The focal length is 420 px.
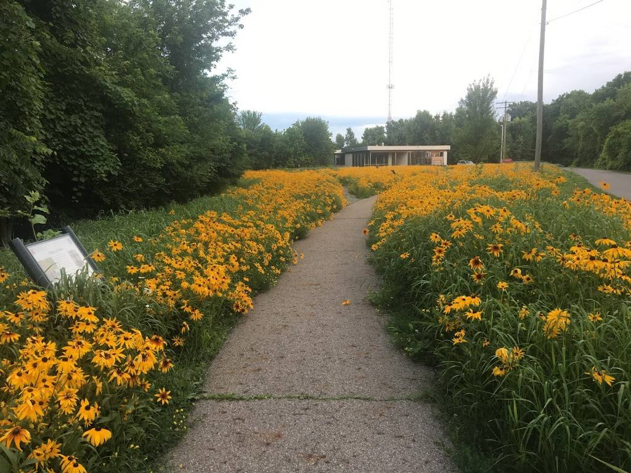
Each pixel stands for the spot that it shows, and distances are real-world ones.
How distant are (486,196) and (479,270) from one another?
8.18 feet

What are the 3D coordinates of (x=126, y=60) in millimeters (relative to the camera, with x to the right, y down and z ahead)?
(-4397, -4097, 9688)

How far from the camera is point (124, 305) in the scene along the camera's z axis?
10.1 feet

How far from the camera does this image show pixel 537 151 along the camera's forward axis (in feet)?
60.7

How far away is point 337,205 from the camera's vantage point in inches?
524

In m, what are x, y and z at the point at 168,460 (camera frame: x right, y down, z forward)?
(-0.82, 1.26, 2.33)

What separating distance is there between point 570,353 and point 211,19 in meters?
15.1

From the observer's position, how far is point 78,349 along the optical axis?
7.07 ft

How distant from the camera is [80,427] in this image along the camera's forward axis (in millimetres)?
1975

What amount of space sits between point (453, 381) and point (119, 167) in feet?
27.4

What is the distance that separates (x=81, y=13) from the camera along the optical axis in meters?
7.87

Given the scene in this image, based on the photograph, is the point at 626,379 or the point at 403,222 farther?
the point at 403,222

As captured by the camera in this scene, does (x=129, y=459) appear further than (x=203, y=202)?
No

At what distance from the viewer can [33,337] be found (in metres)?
2.32

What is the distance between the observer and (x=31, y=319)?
2.59 metres

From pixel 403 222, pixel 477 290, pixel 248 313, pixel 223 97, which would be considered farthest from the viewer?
pixel 223 97

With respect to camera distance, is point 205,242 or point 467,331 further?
point 205,242

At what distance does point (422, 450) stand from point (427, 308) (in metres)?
1.43

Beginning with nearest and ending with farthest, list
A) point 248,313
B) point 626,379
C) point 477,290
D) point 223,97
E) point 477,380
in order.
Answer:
1. point 626,379
2. point 477,380
3. point 477,290
4. point 248,313
5. point 223,97

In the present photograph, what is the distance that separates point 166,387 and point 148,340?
51 cm

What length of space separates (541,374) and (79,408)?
2354mm

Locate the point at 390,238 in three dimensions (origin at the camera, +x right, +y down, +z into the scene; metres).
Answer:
(1.00, 0.03, 5.54)

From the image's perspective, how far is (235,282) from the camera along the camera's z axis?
15.6ft
